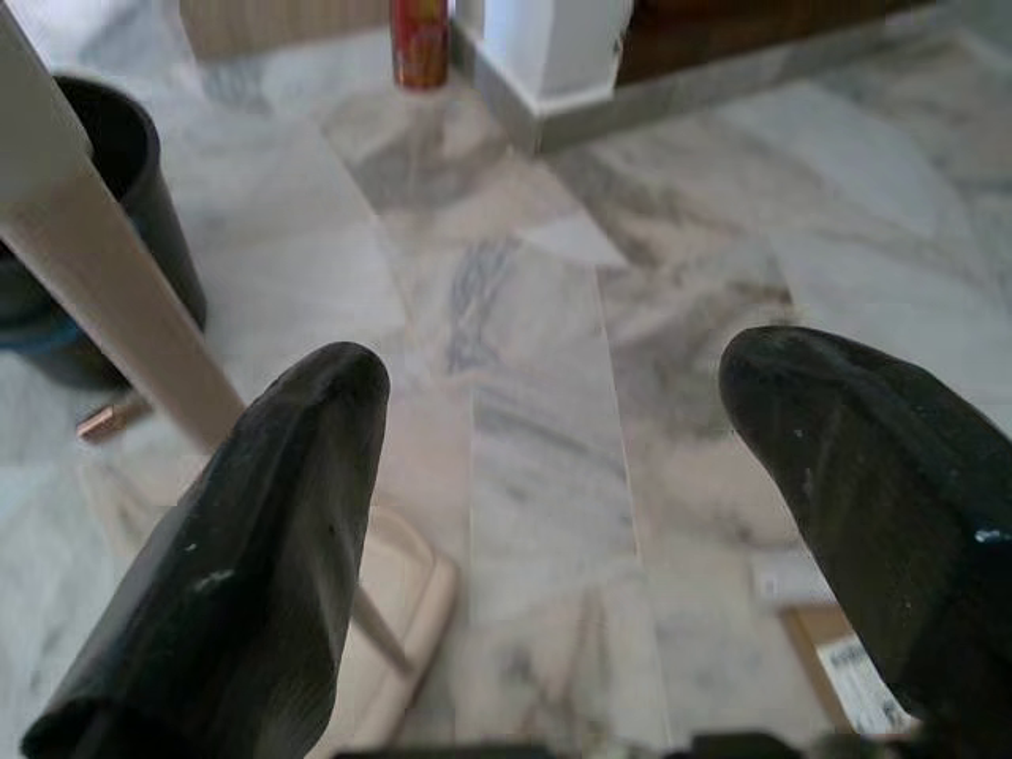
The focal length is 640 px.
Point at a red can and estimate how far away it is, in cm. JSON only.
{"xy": [419, 22], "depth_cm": 106.1}
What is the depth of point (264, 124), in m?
1.09
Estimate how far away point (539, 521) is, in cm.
78.0
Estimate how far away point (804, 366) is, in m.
0.08
